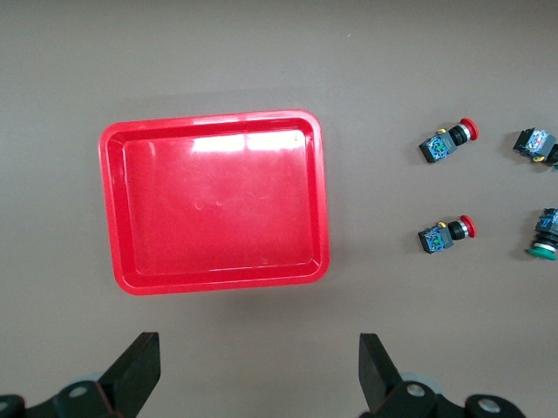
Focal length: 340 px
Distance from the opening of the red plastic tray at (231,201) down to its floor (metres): 0.03
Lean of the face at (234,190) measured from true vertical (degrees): 90
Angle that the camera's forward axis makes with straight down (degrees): 5
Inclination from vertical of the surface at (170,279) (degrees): 19
